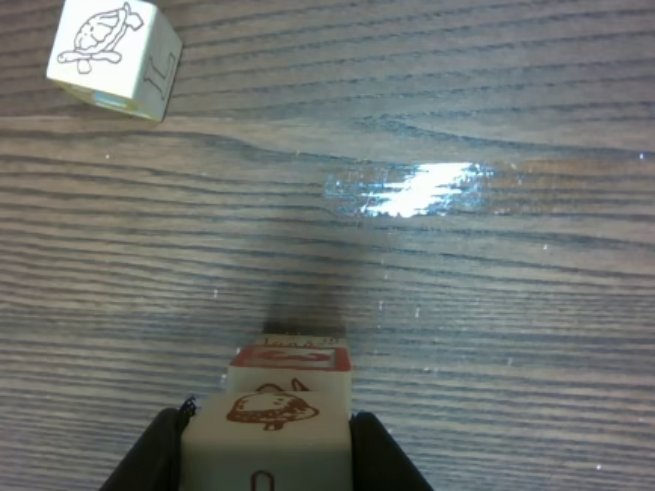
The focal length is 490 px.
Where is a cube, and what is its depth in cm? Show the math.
Location: (115, 55)
Opposite edges: (57, 36), (175, 68)
Size in pixels = sqrt((175 - 57)**2 + (68 - 36)**2) = 122 px
Actual size ~ 3.8 cm
Depth = focal length * actual size / size in pixels = 490 * 3.8 / 122 = 15.3 cm
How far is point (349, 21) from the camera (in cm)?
17.5
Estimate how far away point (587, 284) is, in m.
0.167
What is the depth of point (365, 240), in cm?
17.4
